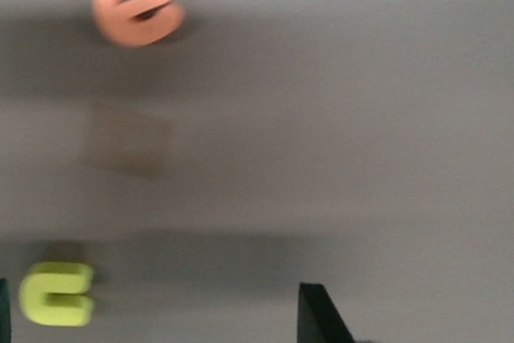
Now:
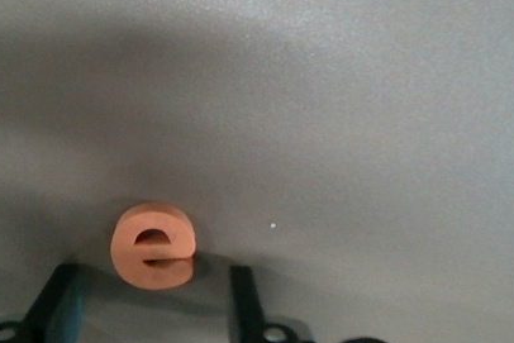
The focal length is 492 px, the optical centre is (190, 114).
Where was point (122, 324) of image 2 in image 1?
[139, 97]
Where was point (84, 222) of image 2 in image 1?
[71, 7]
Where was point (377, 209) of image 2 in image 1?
out of view
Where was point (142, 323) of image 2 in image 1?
[157, 90]
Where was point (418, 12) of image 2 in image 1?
out of view
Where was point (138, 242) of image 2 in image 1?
[122, 4]
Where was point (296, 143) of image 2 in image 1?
out of view
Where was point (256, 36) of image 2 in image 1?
out of view
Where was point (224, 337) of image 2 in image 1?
[237, 82]
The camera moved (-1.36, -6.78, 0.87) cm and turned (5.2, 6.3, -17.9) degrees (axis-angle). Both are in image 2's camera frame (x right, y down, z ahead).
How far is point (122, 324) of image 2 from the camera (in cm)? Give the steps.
Same point in image 1: (139, 97)
Lens distortion: small
Corrected for the turn = (139, 97) rotated by (-5.2, -6.3, 17.9) degrees = (85, 117)
Shift in y = 117 - 324 = -207 px
Pixels from centre = 117 - 114 = 3 px
Depth = (focal length * move down - pixels from centre * move ahead) / shift = (492 * (-6.78) - 3 * 0.87) / (-207) = (-3335.76 - 2.61) / (-207) = -3338.37 / (-207) = 16.1 cm
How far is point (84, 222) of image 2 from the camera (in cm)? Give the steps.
Same point in image 1: (71, 7)
Lens distortion: small
Corrected for the turn = (71, 7) rotated by (-5.2, -6.3, 17.9) degrees = (48, 10)
Shift in y = 10 - 222 = -212 px
Pixels from centre = 10 - 114 = -104 px
Depth = (focal length * move down - pixels from centre * move ahead) / shift = (492 * (-6.78) - (-104) * 0.87) / (-212) = (-3335.76 - (-90.48)) / (-212) = -3245.28 / (-212) = 15.3 cm
